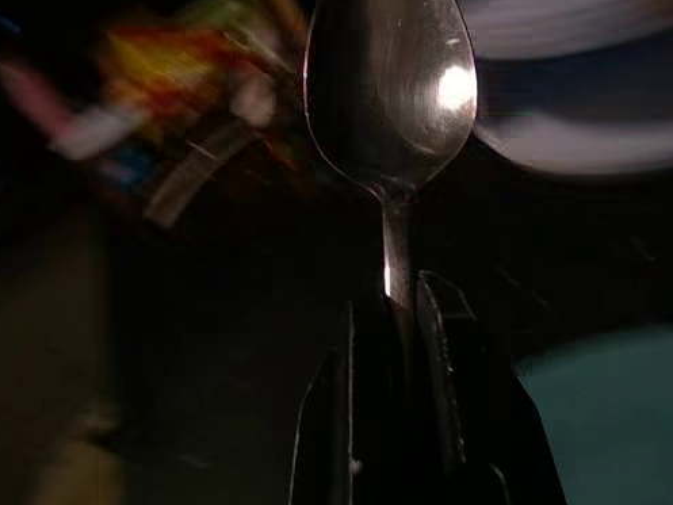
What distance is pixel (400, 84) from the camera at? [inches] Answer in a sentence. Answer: Looking through the camera, pixel (400, 84) is about 4.9 inches away.
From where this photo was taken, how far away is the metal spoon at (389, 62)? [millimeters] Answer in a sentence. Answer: In camera coordinates, the metal spoon at (389, 62) has a depth of 125 millimeters.
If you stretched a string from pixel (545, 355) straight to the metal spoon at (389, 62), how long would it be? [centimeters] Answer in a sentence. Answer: The segment joining pixel (545, 355) and the metal spoon at (389, 62) has a length of 20.5 centimeters.
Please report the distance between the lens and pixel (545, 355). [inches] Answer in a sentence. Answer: The camera is separated from pixel (545, 355) by 11.0 inches.
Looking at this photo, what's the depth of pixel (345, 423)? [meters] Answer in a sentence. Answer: The depth of pixel (345, 423) is 0.070 meters.
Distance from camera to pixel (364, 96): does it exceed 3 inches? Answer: Yes.
